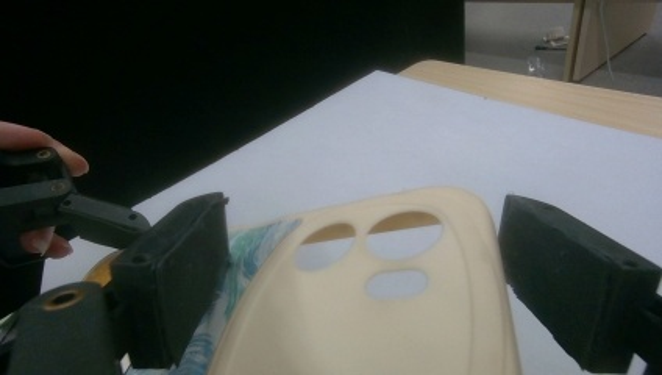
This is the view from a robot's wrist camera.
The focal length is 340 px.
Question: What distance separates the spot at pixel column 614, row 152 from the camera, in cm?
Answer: 28 centimetres.

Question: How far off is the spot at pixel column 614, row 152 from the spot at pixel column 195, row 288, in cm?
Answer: 34 centimetres.

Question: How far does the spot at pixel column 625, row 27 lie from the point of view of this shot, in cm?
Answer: 145 centimetres.

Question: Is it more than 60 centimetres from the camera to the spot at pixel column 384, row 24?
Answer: Yes.

